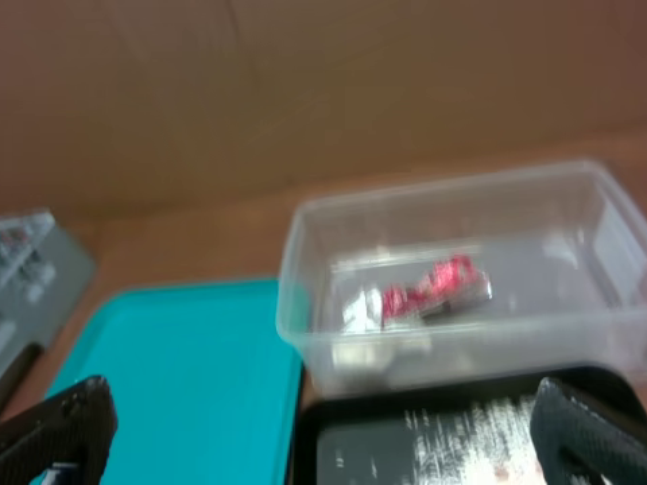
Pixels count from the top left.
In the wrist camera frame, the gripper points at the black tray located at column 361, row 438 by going down.
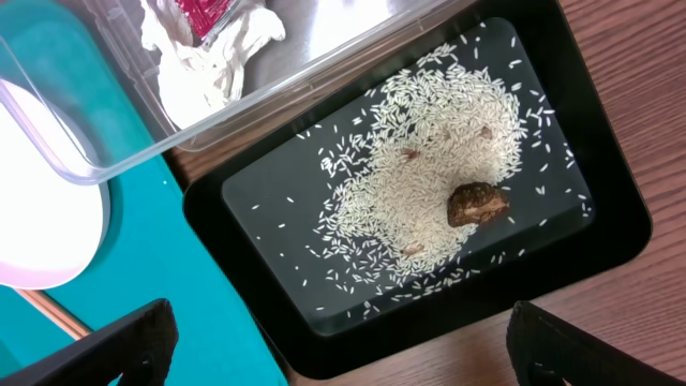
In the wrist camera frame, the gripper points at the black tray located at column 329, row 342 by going down.
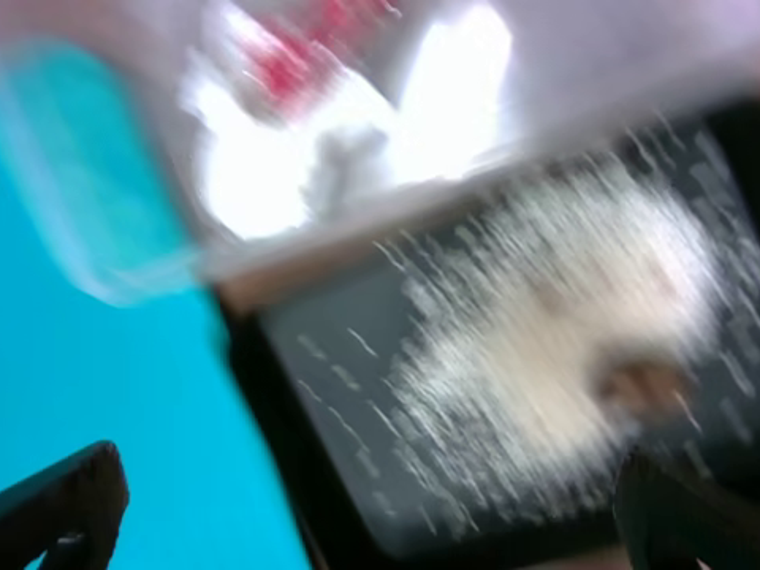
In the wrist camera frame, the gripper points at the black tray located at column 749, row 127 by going up.
